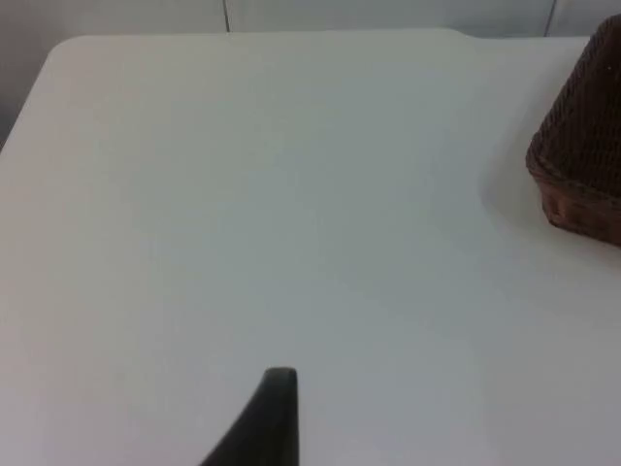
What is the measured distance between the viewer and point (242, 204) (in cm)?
54.6

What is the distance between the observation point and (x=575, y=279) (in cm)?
49.0

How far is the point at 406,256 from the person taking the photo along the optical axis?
0.504 meters

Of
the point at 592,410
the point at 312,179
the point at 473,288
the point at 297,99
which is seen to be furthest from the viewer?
the point at 297,99

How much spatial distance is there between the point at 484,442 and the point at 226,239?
262mm

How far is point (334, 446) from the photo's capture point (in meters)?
0.400

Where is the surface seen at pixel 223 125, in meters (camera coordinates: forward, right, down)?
(0.621, -0.094, -0.123)

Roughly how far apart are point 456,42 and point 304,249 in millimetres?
371

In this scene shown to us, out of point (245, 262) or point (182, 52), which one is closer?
point (245, 262)

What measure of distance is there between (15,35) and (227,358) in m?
0.532

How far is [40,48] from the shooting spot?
0.741 m

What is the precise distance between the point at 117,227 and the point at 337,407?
0.834ft

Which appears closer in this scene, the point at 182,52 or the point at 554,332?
the point at 554,332

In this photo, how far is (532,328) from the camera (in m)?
0.460

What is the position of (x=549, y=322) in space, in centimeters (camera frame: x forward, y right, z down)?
(46.3, 18.2, 6.1)

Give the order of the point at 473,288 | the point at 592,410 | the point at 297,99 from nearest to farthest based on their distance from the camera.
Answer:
the point at 592,410
the point at 473,288
the point at 297,99

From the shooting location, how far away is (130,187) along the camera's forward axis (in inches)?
22.08

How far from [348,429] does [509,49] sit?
0.511 metres

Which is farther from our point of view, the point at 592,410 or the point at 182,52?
the point at 182,52

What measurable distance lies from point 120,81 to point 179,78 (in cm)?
6.6

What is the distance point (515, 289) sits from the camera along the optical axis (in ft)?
1.585

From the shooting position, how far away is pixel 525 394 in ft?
1.393

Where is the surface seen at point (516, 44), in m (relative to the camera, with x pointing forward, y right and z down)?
(0.716, 0.241, -0.238)
